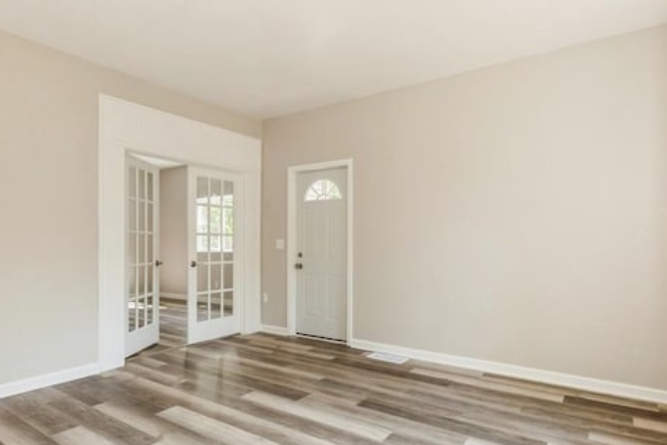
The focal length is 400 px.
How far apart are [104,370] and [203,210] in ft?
6.47

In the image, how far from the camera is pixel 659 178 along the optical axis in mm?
2886

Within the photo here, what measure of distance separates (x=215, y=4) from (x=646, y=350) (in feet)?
12.8

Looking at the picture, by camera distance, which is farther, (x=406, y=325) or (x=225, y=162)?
(x=225, y=162)

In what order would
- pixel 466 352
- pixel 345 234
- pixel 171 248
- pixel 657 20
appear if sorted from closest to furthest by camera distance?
1. pixel 657 20
2. pixel 466 352
3. pixel 345 234
4. pixel 171 248

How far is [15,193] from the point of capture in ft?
10.2

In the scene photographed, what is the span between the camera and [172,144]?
165 inches

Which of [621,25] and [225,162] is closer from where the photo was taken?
[621,25]

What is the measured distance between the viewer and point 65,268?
10.9 ft

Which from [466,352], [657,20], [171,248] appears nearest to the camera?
[657,20]

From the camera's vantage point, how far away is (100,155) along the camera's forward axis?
361 centimetres

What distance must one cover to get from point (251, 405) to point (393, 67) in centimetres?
305

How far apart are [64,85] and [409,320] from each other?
3720 millimetres

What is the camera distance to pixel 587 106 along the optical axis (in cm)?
318

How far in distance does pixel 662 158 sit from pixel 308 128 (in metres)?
3.36

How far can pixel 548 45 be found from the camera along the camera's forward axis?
10.7ft

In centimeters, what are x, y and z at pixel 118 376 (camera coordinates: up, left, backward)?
(-133, 185, -340)

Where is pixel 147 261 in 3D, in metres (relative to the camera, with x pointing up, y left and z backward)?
(-0.44, 2.04, -4.40)

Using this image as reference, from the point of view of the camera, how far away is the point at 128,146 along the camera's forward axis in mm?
3814

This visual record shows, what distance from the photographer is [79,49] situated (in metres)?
3.39

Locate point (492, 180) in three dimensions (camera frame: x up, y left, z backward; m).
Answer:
(0.36, -1.42, -3.58)

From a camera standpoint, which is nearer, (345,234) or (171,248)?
(345,234)

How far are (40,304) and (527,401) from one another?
3.82 metres
